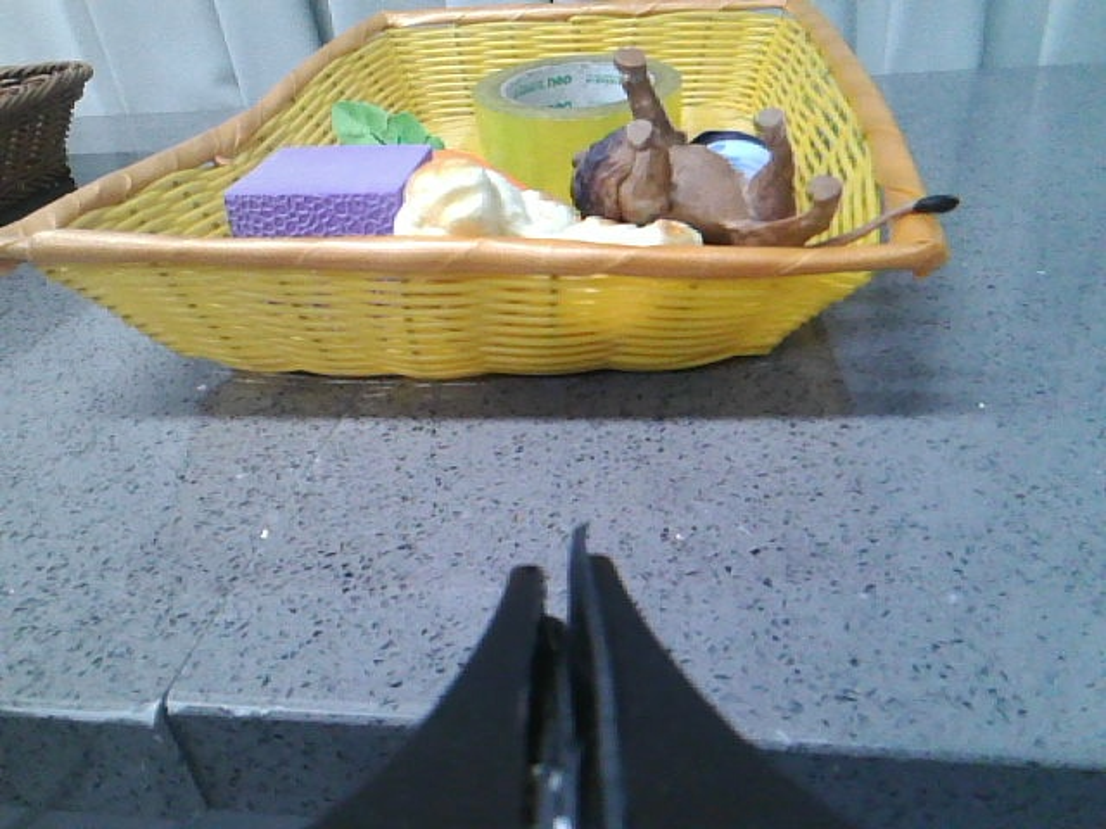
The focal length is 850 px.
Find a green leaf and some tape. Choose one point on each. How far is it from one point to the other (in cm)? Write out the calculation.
Green leaf: at (374, 121), depth ≈ 40.4 cm
Tape: at (559, 114), depth ≈ 41.9 cm
Difference across the image ≈ 8.8 cm
Depth difference = 41.9 - 40.4 = 1.5 cm
Total distance = sqrt(difference across the image^2 + depth difference^2) = sqrt(8.8^2 + 1.5^2) = 8.9 cm
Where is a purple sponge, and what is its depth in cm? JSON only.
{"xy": [322, 187], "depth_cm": 28.2}
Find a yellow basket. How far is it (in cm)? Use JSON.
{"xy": [519, 320], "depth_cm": 26.2}
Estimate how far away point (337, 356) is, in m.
0.284
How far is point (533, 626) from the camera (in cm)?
9.3
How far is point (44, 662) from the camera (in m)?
0.209
